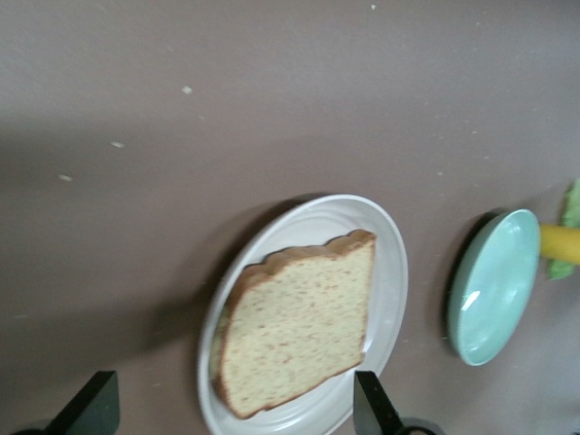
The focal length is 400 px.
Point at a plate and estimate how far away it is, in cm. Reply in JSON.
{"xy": [496, 276], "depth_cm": 52.0}
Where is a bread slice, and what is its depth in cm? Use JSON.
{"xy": [292, 326], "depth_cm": 27.7}
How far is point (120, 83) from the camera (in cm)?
19.4
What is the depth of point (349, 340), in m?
0.32
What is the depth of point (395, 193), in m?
0.35
